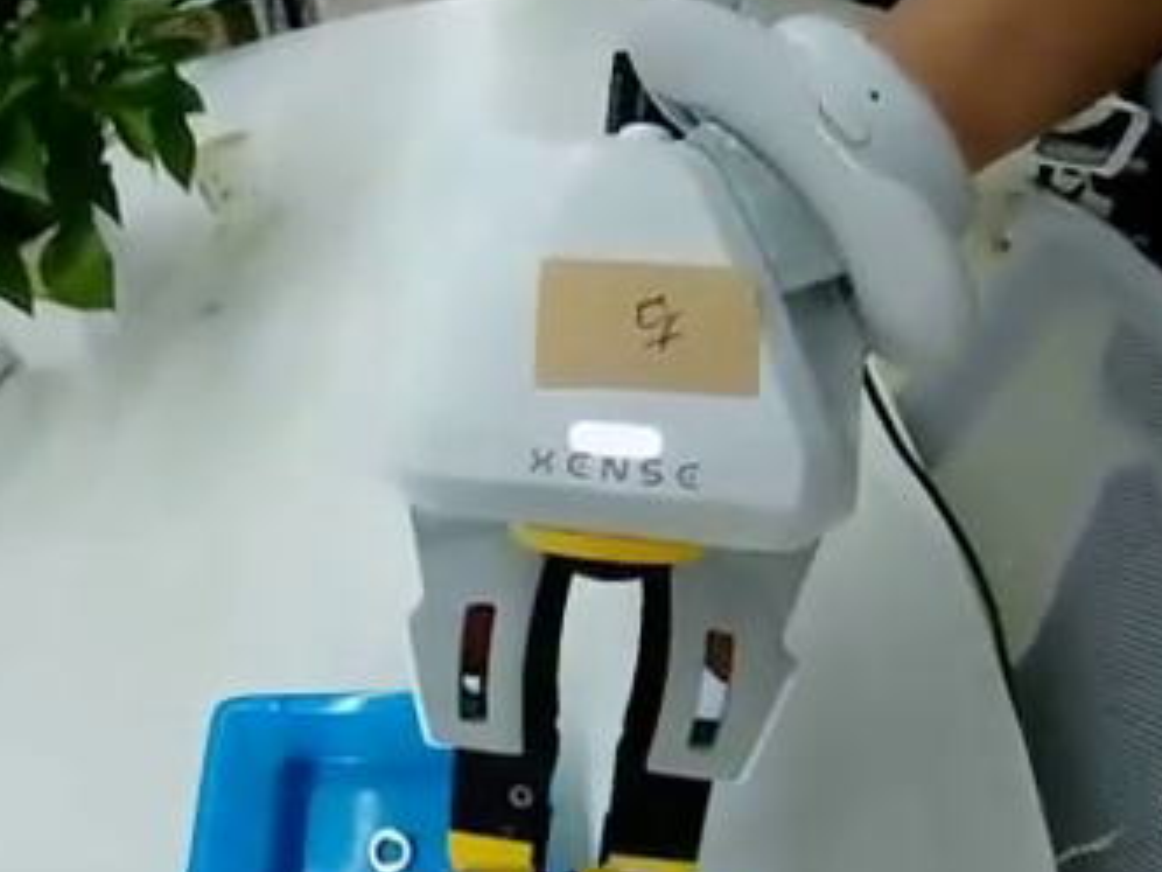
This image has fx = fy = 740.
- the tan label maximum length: 26 mm.
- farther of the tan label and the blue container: The blue container.
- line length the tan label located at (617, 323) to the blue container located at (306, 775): 278 mm.
